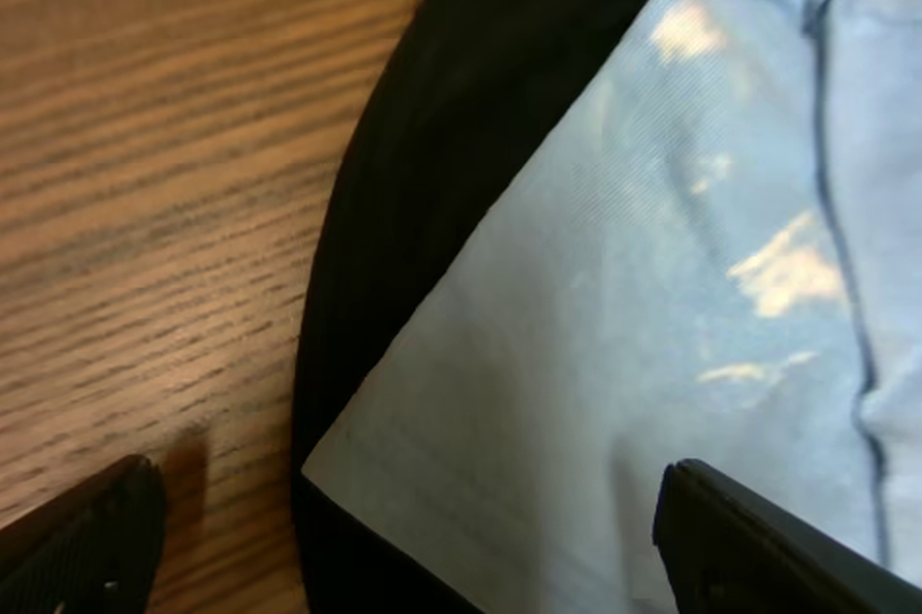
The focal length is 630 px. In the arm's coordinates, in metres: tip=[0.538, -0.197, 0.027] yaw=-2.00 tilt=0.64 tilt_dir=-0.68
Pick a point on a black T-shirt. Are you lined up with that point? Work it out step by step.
Black T-shirt: at (435, 148)
Spot straight below the gripper: (392, 477)
Error right in the picture: about 0.009 m
Error up in the picture: about 0.062 m
Picture right, in the arm's axes = (cos(yaw), sin(yaw)) = (cos(-2.00), sin(-2.00)) = (-0.416, -0.909)
Picture up, in the arm's axes = (-sin(yaw), cos(yaw)) = (0.909, -0.416)
Move = error right * picture right + error up * picture up = 0.009 * (-0.416, -0.909) + 0.062 * (0.909, -0.416) = (0.053, -0.034) m
Target = tip + move = (0.538, -0.197) + (0.053, -0.034) = (0.591, -0.231) m
Length of the move = sqrt(0.053^2 + (-0.034)^2) = 0.063 m
Lined up (within 0.02 m)? 0.063 >= 0.02, so no
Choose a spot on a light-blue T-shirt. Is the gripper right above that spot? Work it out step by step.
Light-blue T-shirt: at (726, 306)
Spot straight below the gripper: (392, 477)
Error right in the picture: about 0.066 m
Error up in the picture: about 0.031 m
Picture right, in the arm's axes = (cos(yaw), sin(yaw)) = (cos(-2.00), sin(-2.00)) = (-0.416, -0.909)
Picture up, in the arm's axes = (-sin(yaw), cos(yaw)) = (0.909, -0.416)
Move = error right * picture right + error up * picture up = 0.066 * (-0.416, -0.909) + 0.031 * (0.909, -0.416) = (0.001, -0.073) m
Target = tip + move = (0.538, -0.197) + (0.001, -0.073) = (0.539, -0.270) m
Length of the move = sqrt(0.001^2 + (-0.073)^2) = 0.073 m
Lined up (within 0.02 m)? 0.073 >= 0.02, so no
